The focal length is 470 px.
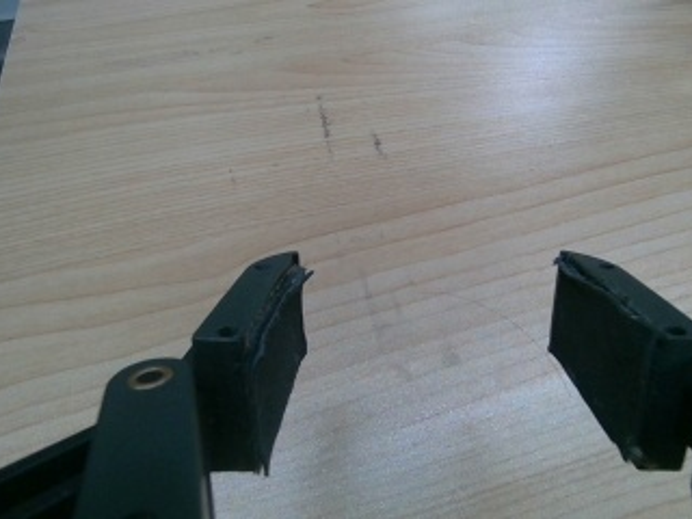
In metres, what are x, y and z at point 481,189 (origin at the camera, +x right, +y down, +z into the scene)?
(0.056, -0.029, 0.190)

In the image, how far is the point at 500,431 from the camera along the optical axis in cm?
13.9

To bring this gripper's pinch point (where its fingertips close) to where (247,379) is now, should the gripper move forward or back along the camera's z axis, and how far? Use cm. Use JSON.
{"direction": "back", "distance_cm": 3.8}

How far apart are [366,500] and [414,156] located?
0.444ft

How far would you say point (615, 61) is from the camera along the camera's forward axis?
0.756 ft

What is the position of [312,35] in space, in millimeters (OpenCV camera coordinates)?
(-18, -121, 256)

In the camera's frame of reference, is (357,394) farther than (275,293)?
Yes

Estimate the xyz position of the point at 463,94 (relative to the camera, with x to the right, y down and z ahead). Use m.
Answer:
(0.057, -0.080, 0.224)

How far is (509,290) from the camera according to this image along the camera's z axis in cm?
16.4

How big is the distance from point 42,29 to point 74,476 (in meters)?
0.291

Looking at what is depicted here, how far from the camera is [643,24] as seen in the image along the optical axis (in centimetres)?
24.7

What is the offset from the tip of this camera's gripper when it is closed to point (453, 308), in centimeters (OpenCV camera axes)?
(1.9, 1.5, 5.2)

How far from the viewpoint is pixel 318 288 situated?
171 millimetres

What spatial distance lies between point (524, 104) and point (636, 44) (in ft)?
0.276

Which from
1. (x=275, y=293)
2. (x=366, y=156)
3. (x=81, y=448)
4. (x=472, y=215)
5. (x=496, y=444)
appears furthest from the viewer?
(x=366, y=156)

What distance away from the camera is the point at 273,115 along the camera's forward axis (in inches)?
8.77

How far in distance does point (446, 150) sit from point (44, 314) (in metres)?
0.168

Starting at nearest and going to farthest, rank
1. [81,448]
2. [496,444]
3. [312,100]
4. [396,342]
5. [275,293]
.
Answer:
[81,448] < [275,293] < [496,444] < [396,342] < [312,100]

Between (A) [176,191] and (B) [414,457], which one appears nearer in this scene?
(B) [414,457]

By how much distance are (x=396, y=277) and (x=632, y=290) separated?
98 millimetres

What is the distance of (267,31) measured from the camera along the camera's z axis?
26.0 centimetres

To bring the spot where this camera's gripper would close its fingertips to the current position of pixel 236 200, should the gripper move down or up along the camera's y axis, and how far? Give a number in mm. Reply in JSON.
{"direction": "up", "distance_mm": 26}

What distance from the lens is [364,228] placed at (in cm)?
18.4

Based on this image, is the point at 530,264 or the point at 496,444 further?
the point at 530,264

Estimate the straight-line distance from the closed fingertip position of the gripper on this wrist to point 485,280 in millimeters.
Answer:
66

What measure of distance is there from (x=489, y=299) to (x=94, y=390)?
0.443ft

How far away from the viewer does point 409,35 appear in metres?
0.251
